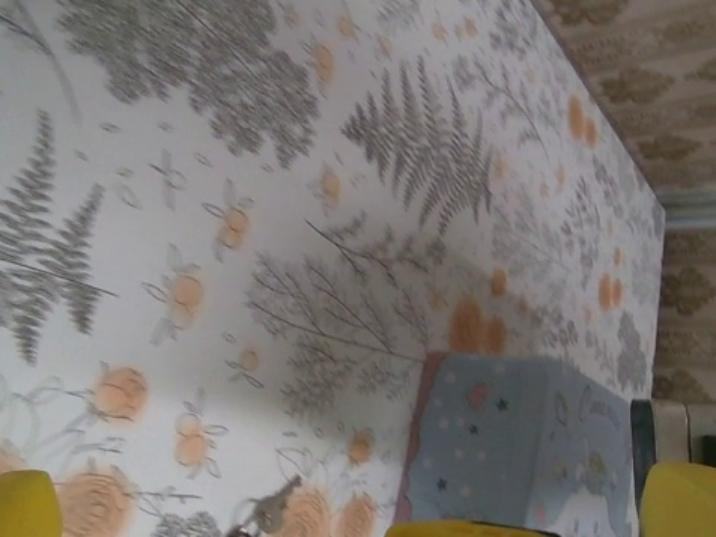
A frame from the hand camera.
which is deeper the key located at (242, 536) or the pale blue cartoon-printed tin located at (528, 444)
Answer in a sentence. Between the key located at (242, 536) and the pale blue cartoon-printed tin located at (528, 444), the object deeper in the scene is the pale blue cartoon-printed tin.
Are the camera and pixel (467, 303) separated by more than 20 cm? yes
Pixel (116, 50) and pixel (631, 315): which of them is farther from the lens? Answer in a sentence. Between pixel (116, 50) and pixel (631, 315), the more distant from the lens is pixel (631, 315).
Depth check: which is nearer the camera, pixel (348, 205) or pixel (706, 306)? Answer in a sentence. From the camera's viewpoint, the closer of pixel (348, 205) and pixel (706, 306) is pixel (348, 205).
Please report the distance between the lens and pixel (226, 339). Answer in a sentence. Pixel (226, 339) has a depth from the camera of 23.5 cm.
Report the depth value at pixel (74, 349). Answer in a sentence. From where the picture was taken, pixel (74, 349) is about 18.7 cm away.
